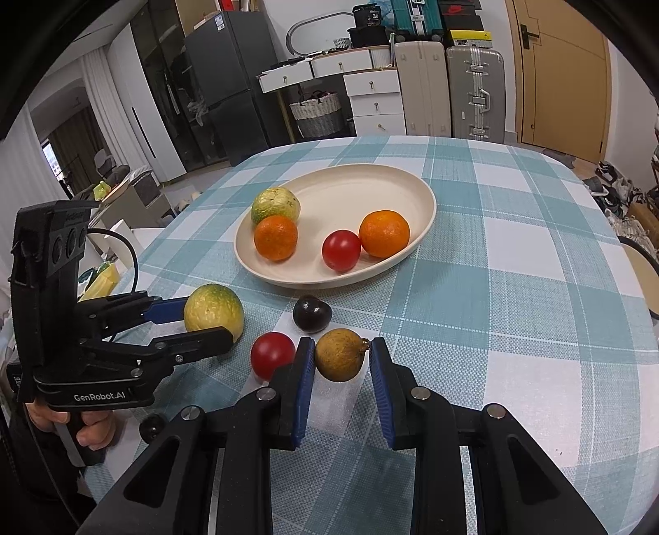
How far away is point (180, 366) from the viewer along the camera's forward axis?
0.175 m

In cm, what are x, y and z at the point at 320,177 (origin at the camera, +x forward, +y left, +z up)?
(29.5, 2.7, 13.5)

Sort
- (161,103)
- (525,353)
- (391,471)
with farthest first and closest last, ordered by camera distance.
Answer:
(161,103), (525,353), (391,471)

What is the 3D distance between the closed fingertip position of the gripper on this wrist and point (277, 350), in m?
0.041

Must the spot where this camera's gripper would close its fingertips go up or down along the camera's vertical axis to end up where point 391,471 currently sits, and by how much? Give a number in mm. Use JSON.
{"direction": "down", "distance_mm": 62}

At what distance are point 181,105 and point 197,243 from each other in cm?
248.8

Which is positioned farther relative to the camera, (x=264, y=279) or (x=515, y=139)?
(x=515, y=139)

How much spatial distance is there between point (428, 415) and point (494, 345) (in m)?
0.100

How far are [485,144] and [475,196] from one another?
21.3 centimetres

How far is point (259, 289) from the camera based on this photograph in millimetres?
214

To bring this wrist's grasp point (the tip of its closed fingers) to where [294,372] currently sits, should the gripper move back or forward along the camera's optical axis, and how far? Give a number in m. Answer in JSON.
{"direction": "back", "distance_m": 0.038}

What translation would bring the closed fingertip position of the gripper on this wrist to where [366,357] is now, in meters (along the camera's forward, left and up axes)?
(0.024, -0.014, -0.009)

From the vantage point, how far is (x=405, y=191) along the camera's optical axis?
0.819 feet

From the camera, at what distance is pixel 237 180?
1.411 feet

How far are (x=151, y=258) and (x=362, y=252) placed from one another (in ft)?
1.107

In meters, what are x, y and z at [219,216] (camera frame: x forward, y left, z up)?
(0.338, 0.185, 0.103)

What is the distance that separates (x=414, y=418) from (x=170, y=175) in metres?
3.451

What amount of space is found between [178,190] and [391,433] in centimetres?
292.5

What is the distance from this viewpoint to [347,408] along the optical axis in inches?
5.29

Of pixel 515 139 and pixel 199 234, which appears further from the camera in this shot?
pixel 515 139

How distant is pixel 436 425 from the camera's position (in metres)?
0.062

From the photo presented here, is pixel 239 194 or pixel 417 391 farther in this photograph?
pixel 239 194

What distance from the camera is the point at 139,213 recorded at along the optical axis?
0.891 metres

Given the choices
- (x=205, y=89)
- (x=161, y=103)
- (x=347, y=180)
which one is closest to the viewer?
(x=347, y=180)

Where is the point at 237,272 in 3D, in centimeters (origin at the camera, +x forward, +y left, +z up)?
(23.8, 10.5, 1.2)

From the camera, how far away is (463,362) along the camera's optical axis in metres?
0.136

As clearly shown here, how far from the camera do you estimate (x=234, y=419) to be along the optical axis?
64 mm
